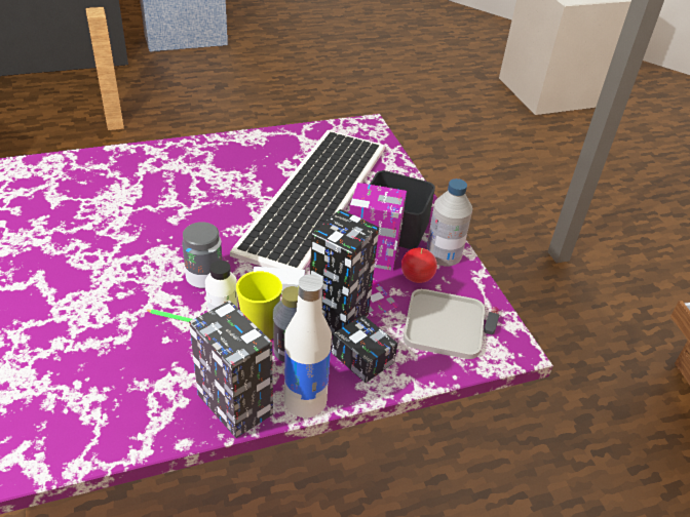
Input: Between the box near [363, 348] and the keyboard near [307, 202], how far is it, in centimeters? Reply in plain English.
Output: From the keyboard near [307, 202] to the box near [363, 348] it is 39.2 cm.
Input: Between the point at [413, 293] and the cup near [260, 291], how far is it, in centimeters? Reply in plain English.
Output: From the cup near [260, 291] to the point at [413, 293] it is 25.6 cm.
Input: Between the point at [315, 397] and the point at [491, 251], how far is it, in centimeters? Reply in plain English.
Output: From the point at [491, 251] to the point at [315, 397] it is 171.4 cm.
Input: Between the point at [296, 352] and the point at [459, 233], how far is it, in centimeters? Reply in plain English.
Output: From the point at [459, 233] to the point at [296, 352] it is 42.0 cm.
